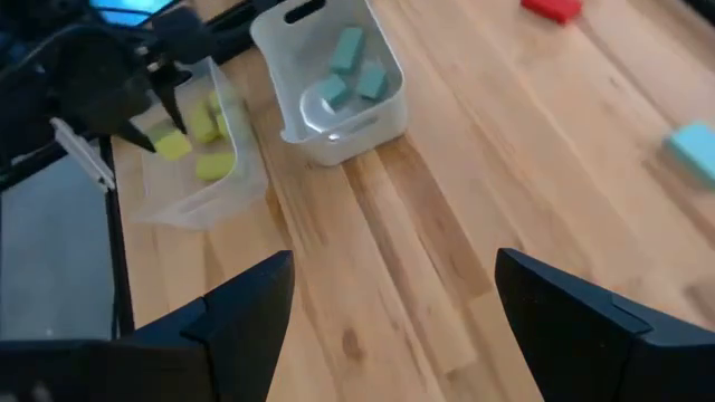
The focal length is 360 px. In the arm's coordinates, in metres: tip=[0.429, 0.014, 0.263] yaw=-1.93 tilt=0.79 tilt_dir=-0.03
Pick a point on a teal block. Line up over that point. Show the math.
Teal block: at (351, 42)
Where the gripper would land: (460, 318)
Gap right in the picture ≈ -0.104 m
Gap up in the picture ≈ 0.337 m
Picture right, in the arm's axes = (cos(yaw), sin(yaw)) = (cos(-1.93), sin(-1.93)) = (-0.352, -0.936)
Picture up, in the arm's axes = (-sin(yaw), cos(yaw)) = (0.936, -0.352)
Move = gap right * picture right + gap up * picture up = -0.104 * (-0.352, -0.936) + 0.337 * (0.936, -0.352) = (0.352, -0.021) m
New position = tip + move = (0.429, 0.014) + (0.352, -0.021) = (0.781, -0.007) m
Distance to move = sqrt(0.352^2 + (-0.021)^2) = 0.353 m
Lined up already (within 0.02 m)? 0.353 >= 0.02, so no
